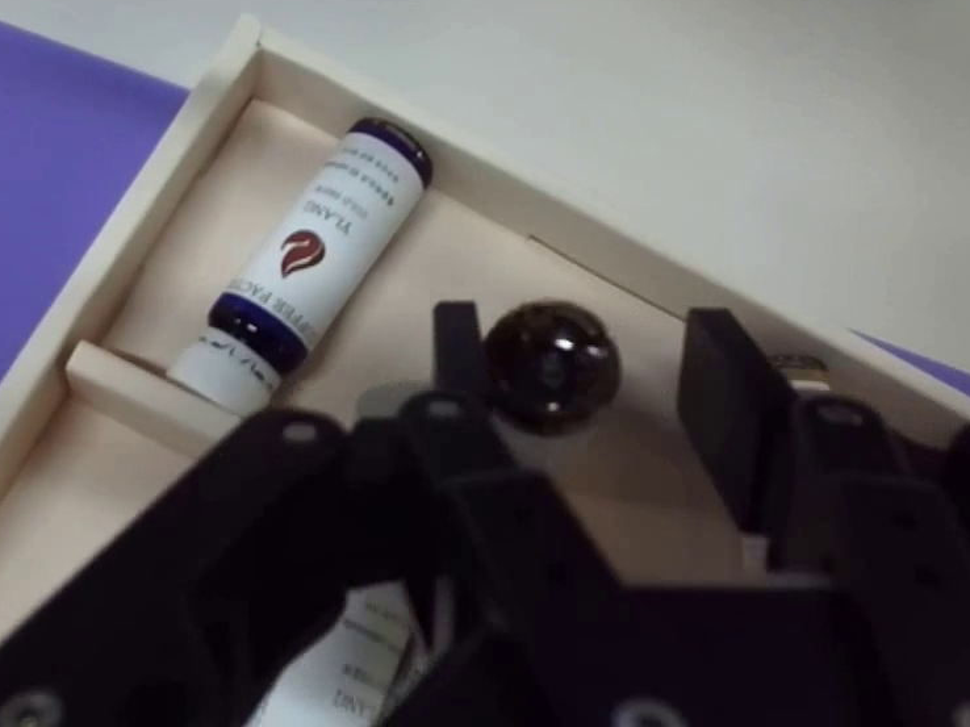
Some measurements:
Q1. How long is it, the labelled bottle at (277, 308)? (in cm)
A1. 7.7

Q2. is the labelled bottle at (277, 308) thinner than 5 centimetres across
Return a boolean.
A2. True

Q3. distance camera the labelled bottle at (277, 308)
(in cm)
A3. 20.9

